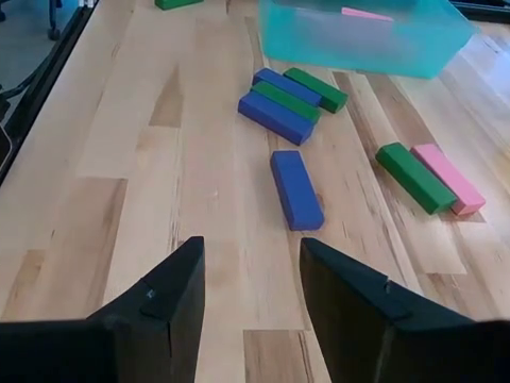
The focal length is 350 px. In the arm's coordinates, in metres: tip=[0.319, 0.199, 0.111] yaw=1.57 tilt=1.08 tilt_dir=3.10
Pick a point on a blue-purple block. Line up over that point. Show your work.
Blue-purple block: pixel (294, 188)
Where the gripper would land: (230, 361)
Offset right in the picture ≈ 0.052 m
Offset up in the picture ≈ 0.129 m
Picture right, in the arm's axes = (cos(yaw), sin(yaw)) = (cos(1.57), sin(1.57)) = (0.001, 1.000)
Picture up, in the arm's axes = (-sin(yaw), cos(yaw)) = (-1.000, 0.001)
Move = offset right × picture right + offset up × picture up = 0.052 × (0.001, 1.000) + 0.129 × (-1.000, 0.001) = (-0.129, 0.052) m
New position = tip + move = (0.319, 0.199) + (-0.129, 0.052) = (0.190, 0.251) m
Length of the move = √((-0.129)² + 0.052²) = 0.139 m
Lined up before moving (within 0.02 m)? 0.139 ≥ 0.02, so no
